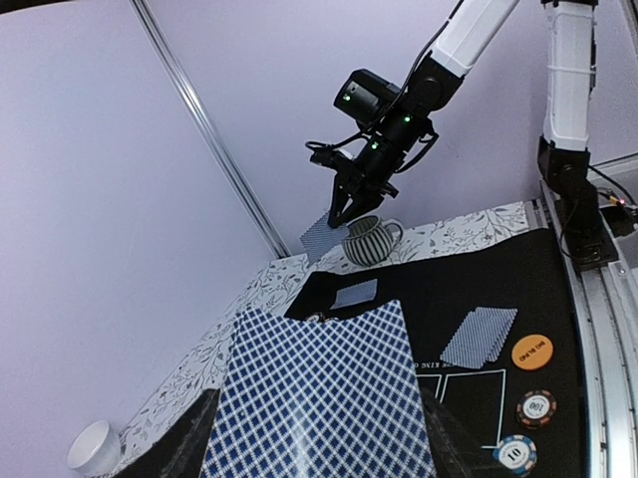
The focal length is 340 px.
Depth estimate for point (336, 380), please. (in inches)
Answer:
Depth: 3.7 in.
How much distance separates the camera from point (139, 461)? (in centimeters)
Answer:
5.4 cm, roughly.
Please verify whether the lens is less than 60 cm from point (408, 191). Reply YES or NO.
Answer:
NO.
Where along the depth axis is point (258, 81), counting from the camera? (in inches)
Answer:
Looks like 30.1 in.
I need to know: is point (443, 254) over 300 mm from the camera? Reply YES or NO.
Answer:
YES.
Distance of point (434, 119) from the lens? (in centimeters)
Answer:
Close to 64.5 cm.
